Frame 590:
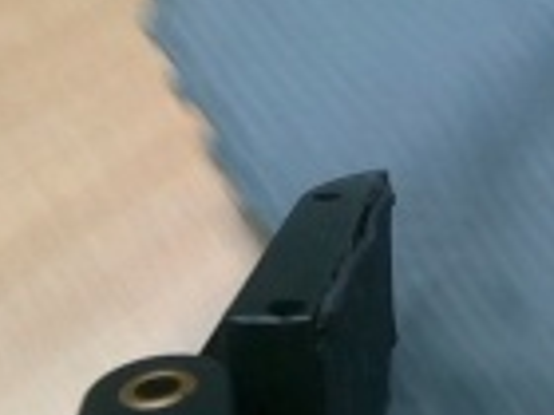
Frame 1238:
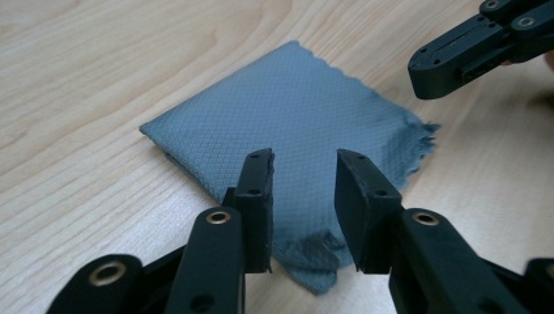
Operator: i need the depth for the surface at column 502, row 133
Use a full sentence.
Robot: The estimated depth of the surface at column 502, row 133 from the camera is 7.3 in.
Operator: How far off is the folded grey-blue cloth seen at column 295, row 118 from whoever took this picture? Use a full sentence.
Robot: From the lens, the folded grey-blue cloth seen at column 295, row 118 is about 6.7 in away.
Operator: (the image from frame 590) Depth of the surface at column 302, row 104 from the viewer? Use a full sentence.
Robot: The scene depth at the surface at column 302, row 104 is 5.3 in.
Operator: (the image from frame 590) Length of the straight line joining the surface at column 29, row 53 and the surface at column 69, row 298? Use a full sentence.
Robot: As the crow flies, the surface at column 29, row 53 to the surface at column 69, row 298 is 1.8 in.
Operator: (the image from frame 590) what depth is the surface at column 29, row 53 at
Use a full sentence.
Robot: The camera sees the surface at column 29, row 53 at a depth of 5.9 in.
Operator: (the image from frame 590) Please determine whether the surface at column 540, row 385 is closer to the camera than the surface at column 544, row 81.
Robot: yes
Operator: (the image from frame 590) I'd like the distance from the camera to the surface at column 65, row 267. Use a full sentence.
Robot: The surface at column 65, row 267 lies at roughly 5.1 in from the camera.
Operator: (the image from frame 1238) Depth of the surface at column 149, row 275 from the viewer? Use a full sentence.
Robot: The camera sees the surface at column 149, row 275 at a depth of 2.4 in.
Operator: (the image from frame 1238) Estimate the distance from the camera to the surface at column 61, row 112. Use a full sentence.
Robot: The surface at column 61, row 112 sits 6.3 in from the camera.
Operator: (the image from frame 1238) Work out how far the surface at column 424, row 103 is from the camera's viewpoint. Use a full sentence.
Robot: The surface at column 424, row 103 sits 7.6 in from the camera.
